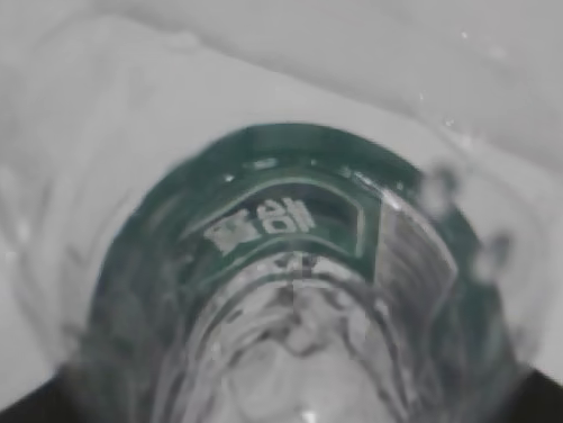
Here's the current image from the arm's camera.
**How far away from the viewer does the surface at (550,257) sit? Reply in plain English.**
Roughly 428 mm from the viewpoint.

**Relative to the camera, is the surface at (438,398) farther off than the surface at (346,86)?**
No

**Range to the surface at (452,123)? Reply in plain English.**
Roughly 532 mm.

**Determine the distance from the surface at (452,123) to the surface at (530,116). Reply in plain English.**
Around 72 mm.

